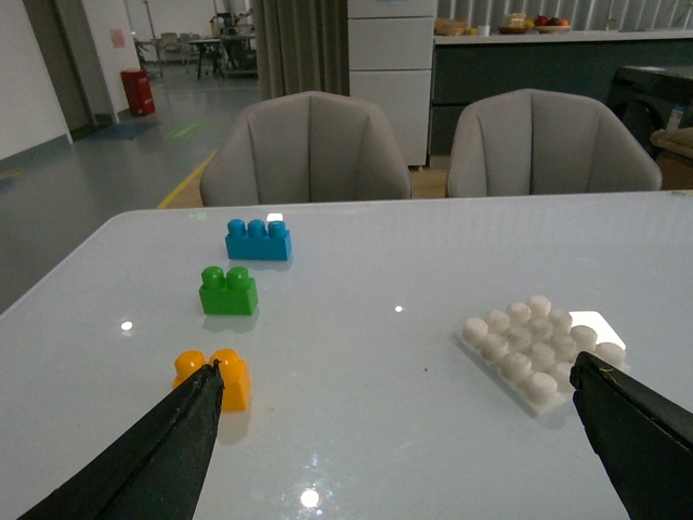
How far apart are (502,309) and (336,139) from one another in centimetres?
61.8

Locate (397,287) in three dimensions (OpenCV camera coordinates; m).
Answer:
(0.071, 0.030, 0.602)

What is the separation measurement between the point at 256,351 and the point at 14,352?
0.968 feet

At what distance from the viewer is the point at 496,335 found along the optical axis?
1.575 ft

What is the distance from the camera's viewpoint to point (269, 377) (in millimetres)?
458

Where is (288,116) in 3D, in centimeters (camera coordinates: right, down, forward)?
(-13.6, -35.1, 101.3)

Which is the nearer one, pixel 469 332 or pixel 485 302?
pixel 469 332

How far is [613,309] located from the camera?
0.534m

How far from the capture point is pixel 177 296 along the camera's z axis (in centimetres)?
59.7

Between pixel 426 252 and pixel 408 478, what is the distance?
0.392 meters

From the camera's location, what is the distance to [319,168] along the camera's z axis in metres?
1.029

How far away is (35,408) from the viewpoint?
0.435 metres

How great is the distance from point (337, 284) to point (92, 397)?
0.320 meters

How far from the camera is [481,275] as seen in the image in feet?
2.033

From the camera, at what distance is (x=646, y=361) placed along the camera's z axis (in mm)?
454

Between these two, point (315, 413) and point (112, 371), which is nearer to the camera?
point (315, 413)

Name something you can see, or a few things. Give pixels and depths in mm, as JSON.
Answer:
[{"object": "yellow block", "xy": [235, 388], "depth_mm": 400}]
